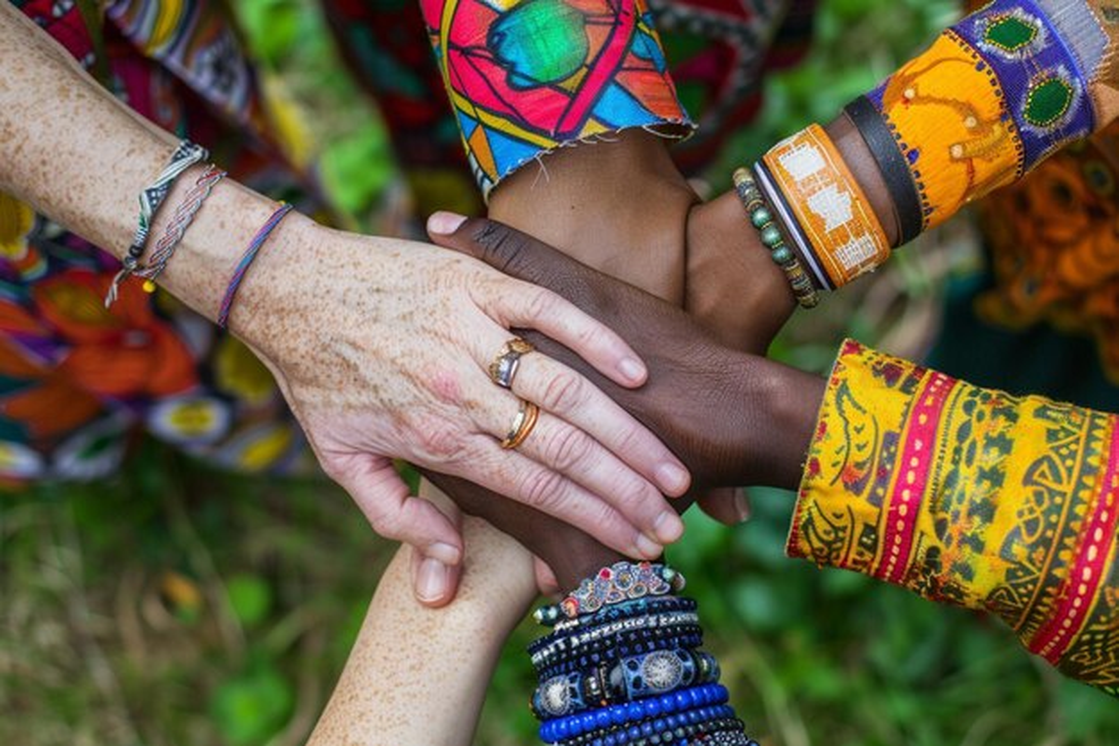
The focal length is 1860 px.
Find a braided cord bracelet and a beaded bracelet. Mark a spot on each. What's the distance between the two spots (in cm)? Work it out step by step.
Braided cord bracelet: pixel (152, 208), depth ~ 69.0 cm
Beaded bracelet: pixel (624, 680), depth ~ 65.6 cm
Difference across the image ~ 24.3 cm
Depth difference = 69.0 - 65.6 = 3.4 cm
Straight-line distance = sqrt(difference across the image**2 + depth difference**2) = sqrt(24.3**2 + 3.4**2) = 24.5 cm
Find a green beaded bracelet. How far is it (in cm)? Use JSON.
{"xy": [774, 238], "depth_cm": 71.0}
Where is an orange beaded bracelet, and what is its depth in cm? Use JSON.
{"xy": [828, 206], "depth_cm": 69.9}
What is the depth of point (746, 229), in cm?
72.0
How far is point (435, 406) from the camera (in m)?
0.69
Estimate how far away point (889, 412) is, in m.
0.65
